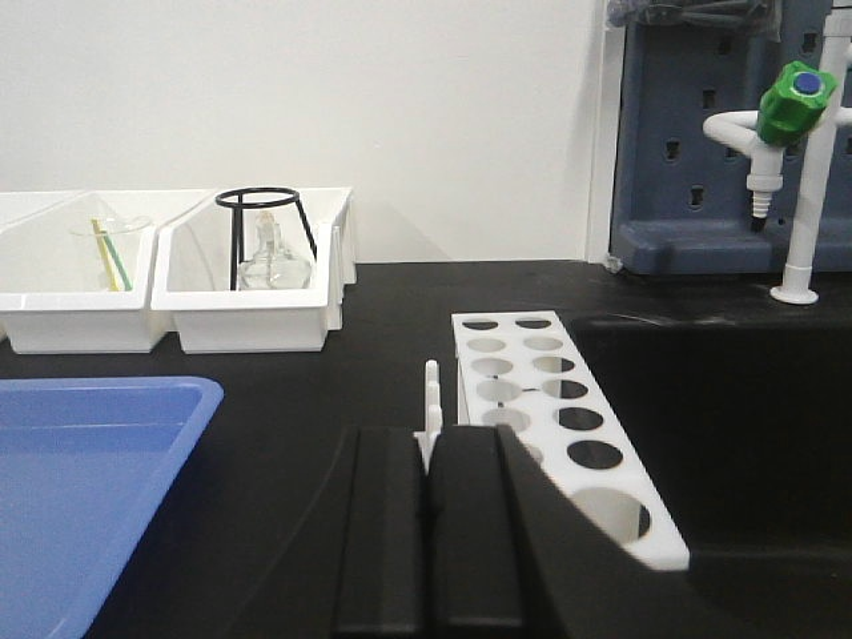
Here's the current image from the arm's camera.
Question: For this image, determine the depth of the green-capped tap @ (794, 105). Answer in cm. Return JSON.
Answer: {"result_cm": 45}

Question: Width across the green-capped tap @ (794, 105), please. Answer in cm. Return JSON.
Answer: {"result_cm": 4}

